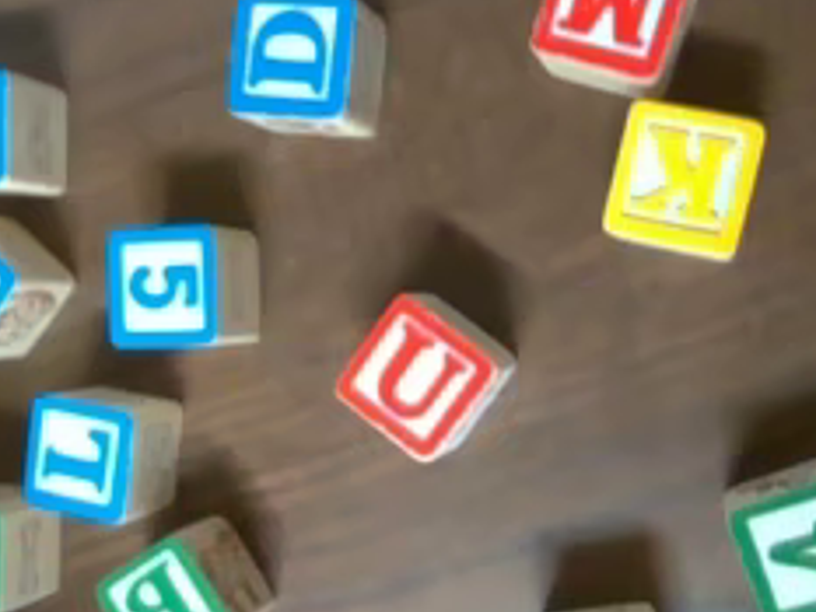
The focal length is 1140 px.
Q1. What does the yellow cube at (691, 152) measure across in inches?
A1. 1.2 in

Q2. Give me the range from the camera to the yellow cube at (691, 152). (in inches)
A2. 9.9 in

